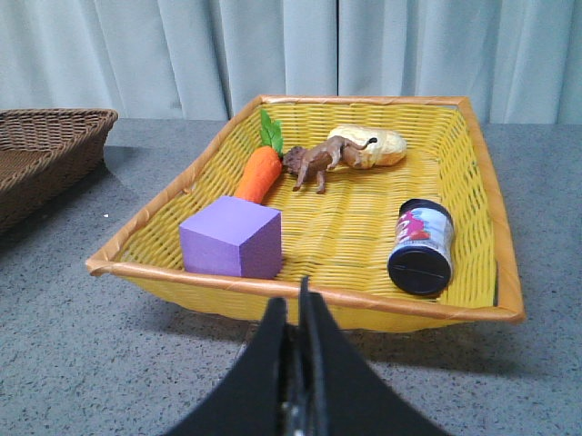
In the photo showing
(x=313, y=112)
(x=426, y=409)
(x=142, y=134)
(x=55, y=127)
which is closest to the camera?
(x=426, y=409)

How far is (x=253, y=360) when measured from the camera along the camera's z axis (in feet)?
0.270

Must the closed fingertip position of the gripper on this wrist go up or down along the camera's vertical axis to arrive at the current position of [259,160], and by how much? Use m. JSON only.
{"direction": "up", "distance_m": 0.086}

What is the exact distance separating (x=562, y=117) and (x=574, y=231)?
12.97 inches

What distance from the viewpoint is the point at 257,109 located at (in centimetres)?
59.4

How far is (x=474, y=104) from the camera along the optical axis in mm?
709

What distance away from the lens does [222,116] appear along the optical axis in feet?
2.607

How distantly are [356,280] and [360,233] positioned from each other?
0.234 ft

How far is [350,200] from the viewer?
50.4 cm

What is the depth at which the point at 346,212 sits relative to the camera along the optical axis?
48.1cm

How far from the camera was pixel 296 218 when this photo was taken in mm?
476

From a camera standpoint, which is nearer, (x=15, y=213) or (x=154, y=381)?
(x=154, y=381)

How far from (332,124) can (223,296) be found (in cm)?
35.6

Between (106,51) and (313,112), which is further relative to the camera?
(106,51)

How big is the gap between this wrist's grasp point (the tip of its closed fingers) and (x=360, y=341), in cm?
23.3

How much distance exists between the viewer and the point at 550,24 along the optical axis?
24.57 inches

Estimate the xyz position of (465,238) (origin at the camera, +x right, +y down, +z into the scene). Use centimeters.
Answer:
(14.7, 2.6, 37.3)

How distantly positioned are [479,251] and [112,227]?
1.217 ft

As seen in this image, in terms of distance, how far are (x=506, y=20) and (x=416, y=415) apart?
71.7 cm

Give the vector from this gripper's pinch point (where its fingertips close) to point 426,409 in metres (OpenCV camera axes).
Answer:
(0.084, 0.095, 0.167)

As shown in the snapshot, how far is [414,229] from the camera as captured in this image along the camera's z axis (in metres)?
0.362

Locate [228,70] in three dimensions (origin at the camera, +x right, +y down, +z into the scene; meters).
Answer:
(-0.099, -0.229, 0.748)

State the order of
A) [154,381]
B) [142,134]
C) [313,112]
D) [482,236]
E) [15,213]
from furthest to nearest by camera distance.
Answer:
[142,134] > [313,112] > [15,213] > [482,236] > [154,381]

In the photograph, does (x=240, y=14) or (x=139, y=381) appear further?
(x=240, y=14)

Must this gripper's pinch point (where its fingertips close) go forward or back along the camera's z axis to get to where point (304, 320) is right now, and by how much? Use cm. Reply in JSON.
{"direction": "back", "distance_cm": 1.9}

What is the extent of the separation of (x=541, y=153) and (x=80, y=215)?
58.8cm

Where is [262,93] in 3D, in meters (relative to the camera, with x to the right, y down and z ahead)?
(-0.044, -0.195, 0.764)
